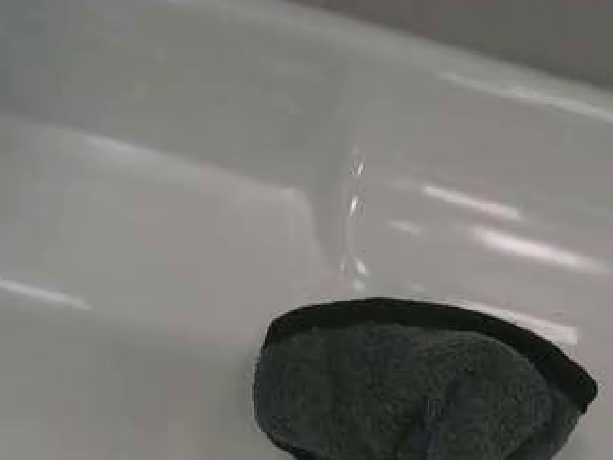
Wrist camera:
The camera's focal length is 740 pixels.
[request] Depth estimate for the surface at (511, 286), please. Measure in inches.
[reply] Approximately 11.2 inches
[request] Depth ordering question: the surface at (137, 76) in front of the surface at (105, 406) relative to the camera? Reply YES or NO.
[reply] NO
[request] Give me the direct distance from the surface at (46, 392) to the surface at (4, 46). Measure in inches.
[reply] Approximately 5.5 inches
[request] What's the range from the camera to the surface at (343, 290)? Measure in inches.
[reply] Approximately 11.1 inches
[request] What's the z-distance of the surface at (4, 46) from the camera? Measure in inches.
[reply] Approximately 12.3 inches
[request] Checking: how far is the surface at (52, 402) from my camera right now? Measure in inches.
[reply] Approximately 10.2 inches
